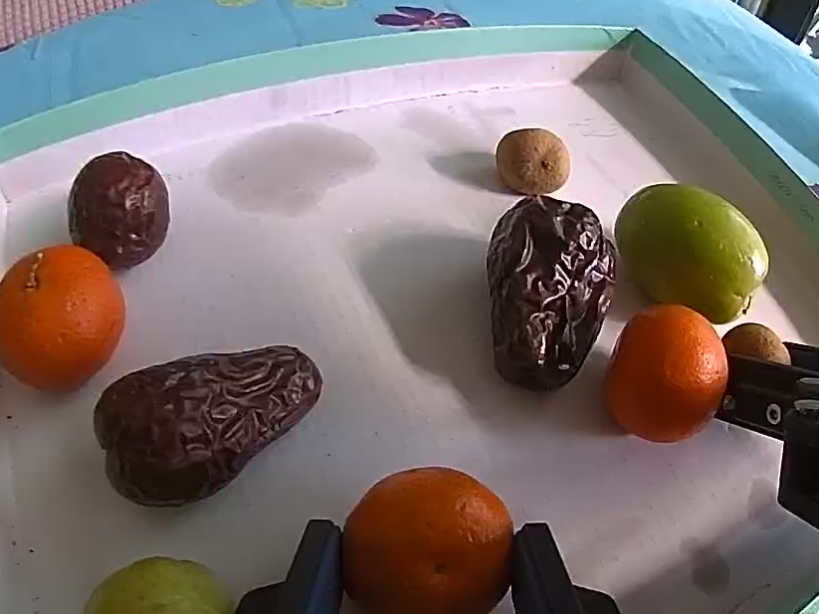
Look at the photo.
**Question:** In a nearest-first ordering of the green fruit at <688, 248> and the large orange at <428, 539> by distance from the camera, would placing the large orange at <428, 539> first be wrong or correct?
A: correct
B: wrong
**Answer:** A

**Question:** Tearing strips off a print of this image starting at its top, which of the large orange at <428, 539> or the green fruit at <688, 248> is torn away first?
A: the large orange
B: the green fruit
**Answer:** B

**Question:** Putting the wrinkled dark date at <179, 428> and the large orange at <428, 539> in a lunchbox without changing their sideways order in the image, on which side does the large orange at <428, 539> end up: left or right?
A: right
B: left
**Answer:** A

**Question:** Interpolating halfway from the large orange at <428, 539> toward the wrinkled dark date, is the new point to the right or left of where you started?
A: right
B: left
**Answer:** B

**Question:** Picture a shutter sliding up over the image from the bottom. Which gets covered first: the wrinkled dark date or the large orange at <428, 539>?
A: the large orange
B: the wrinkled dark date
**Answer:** A

